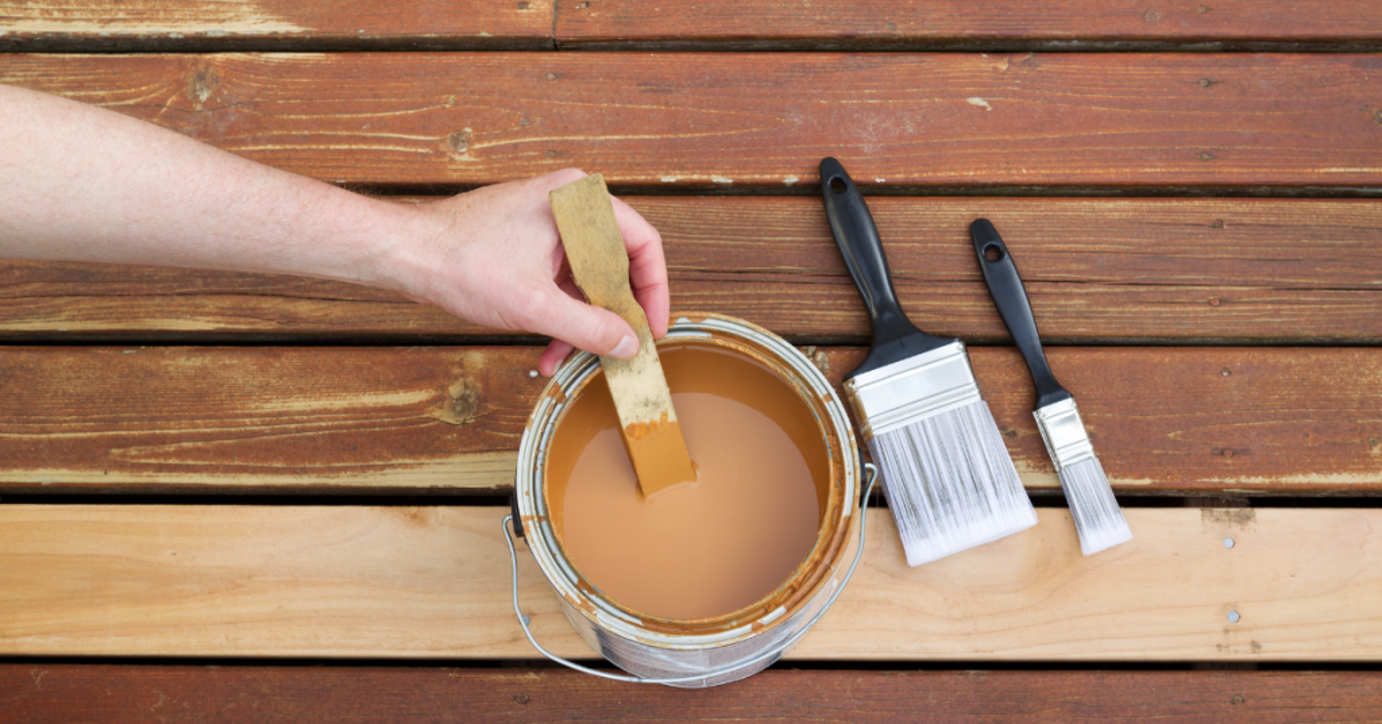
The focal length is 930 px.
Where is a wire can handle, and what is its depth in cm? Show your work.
Position in the image: (705, 673)
Endpoints: (528, 636), (852, 576)
Size in the image = √((852 − 528)² + (636 − 576)²) = 330 px
Actual size ≈ 18.2 cm
Distance from the camera = focal length × actual size ÷ size in the image = 930 × 18.2 ÷ 330 = 51.3 cm
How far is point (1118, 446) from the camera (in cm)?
56.4
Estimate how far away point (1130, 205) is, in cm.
59.1
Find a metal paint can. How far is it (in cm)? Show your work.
Position in the image: (730, 630)
Endpoints: (602, 674), (813, 365)
Size in the image = √((813 − 602)² + (674 − 365)²) = 374 px
Actual size ≈ 17.7 cm
Distance from the camera = focal length × actual size ÷ size in the image = 930 × 17.7 ÷ 374 = 44.0 cm
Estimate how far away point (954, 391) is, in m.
0.541
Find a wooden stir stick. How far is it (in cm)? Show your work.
Position in the image: (644, 366)
Endpoints: (575, 183), (670, 488)
Size in the image = √((670 − 575)² + (488 − 183)²) = 319 px
Actual size ≈ 15.4 cm
Distance from the camera = focal length × actual size ÷ size in the image = 930 × 15.4 ÷ 319 = 44.9 cm
